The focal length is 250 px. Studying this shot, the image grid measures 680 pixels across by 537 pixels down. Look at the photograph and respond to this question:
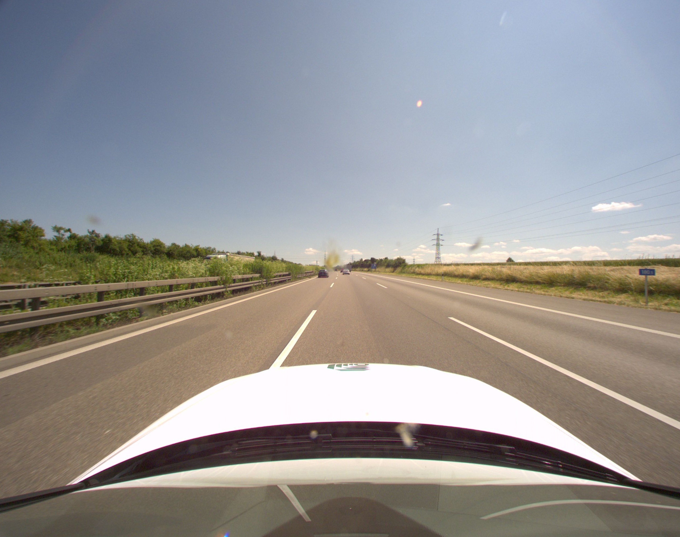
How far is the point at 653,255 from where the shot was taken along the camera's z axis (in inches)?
715

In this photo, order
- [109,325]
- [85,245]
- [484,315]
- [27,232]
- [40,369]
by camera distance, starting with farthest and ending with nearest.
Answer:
[85,245], [27,232], [484,315], [109,325], [40,369]

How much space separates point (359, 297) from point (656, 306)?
11111 millimetres

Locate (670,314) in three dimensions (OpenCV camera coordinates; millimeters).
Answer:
(10067, 1437, 7851)

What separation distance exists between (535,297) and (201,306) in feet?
49.4

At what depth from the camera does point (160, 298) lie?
27.4ft

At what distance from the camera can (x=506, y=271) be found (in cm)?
2183

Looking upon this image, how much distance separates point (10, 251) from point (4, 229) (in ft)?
9.76

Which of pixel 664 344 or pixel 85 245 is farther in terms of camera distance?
pixel 85 245

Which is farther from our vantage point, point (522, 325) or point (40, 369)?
point (522, 325)

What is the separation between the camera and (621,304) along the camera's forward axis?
32.9ft

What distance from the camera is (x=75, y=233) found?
31565 millimetres

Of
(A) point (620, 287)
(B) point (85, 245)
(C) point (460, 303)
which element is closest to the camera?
(C) point (460, 303)

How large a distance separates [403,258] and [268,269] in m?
58.0

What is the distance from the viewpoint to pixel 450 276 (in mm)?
33410

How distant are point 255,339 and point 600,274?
18675 mm

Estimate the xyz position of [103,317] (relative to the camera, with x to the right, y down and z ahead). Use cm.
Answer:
(-604, 124, 637)

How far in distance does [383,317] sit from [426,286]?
1446 cm

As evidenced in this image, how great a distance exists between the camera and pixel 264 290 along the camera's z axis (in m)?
17.1

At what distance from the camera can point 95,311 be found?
19.9 feet

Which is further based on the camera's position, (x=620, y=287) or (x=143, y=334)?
(x=620, y=287)

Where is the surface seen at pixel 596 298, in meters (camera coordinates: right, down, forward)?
(11.11, 1.38, 11.20)

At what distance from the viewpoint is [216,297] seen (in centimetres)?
1208
